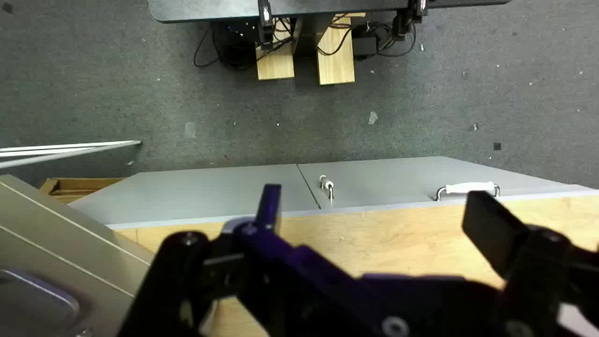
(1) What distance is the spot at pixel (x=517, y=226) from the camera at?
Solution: ~12.5 centimeters
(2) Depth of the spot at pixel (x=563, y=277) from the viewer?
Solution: ~8.8 centimeters
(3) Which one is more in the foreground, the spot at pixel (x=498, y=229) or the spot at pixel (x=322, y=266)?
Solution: The spot at pixel (x=322, y=266)
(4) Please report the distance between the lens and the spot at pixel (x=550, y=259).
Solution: ~9.6 centimeters
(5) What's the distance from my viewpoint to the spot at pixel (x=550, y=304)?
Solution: ~7.8 centimeters
